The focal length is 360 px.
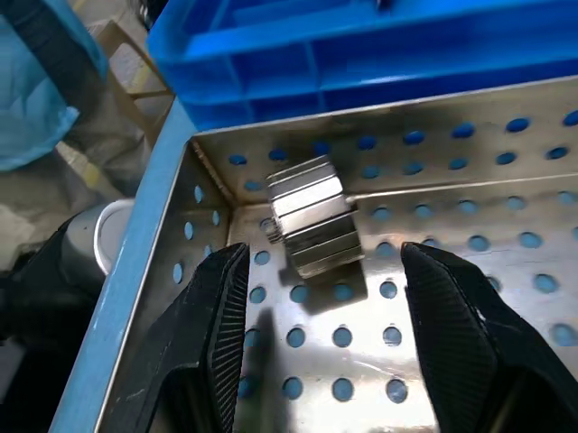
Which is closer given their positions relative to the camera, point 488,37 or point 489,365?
point 489,365

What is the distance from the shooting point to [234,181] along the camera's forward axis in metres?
0.140

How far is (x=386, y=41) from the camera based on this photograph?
10.4 cm

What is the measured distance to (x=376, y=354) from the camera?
4.07 inches

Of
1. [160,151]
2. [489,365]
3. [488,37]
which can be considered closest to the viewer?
[489,365]

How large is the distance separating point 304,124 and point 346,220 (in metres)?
0.033

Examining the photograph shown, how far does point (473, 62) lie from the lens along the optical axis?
0.107m

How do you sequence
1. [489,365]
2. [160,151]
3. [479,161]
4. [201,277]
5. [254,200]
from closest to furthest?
[489,365] → [201,277] → [479,161] → [254,200] → [160,151]

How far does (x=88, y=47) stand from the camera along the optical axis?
759mm

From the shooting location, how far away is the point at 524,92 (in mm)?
97

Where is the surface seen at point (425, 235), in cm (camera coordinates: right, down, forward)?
(5.0, 0.7, 12.4)

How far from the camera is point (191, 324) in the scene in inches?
2.58

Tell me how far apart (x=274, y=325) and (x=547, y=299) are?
0.083m

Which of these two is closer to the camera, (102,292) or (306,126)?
(306,126)

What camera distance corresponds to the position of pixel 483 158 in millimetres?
119

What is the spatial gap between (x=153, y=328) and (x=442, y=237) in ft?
0.322

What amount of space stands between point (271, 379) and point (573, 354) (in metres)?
0.083

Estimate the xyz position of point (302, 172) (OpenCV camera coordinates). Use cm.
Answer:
(0.6, -1.5, 11.8)

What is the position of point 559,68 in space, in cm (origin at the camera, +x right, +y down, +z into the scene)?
(8.2, -4.5, 10.4)

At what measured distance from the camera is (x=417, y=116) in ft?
0.351

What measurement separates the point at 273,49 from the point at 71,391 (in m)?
0.142

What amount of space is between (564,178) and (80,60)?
0.873 m

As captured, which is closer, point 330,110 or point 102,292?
point 330,110
